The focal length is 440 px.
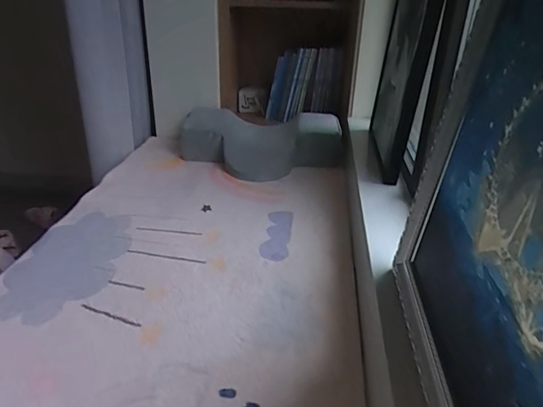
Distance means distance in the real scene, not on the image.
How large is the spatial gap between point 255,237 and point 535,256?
72.1 centimetres

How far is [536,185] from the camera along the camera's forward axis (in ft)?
1.17

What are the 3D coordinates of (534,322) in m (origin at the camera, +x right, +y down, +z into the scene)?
(0.199, 0.091, 0.332)

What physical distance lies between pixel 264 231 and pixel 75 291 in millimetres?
430

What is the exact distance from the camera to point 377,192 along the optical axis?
1.00 m

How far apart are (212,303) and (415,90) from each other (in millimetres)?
605

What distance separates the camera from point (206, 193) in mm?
1220

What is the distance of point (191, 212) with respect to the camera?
3.659 ft

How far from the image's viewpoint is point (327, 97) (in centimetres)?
163.9

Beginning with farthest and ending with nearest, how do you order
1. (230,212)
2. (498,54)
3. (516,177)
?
(230,212)
(498,54)
(516,177)

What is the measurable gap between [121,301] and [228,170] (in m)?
0.66

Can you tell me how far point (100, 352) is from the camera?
2.349 ft

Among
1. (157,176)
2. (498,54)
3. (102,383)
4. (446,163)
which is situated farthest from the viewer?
(157,176)

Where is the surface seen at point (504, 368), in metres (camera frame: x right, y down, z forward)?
(0.193, 0.137, 0.362)

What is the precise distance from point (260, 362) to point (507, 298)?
1.397 feet

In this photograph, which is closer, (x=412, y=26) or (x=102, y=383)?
(x=102, y=383)

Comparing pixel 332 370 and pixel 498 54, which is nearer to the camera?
pixel 498 54

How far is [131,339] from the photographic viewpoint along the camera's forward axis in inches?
29.08

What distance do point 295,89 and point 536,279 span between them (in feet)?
4.68

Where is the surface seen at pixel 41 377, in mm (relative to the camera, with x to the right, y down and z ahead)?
(-353, 267, 669)

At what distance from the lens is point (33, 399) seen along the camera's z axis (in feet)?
2.08

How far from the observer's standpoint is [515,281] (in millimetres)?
366
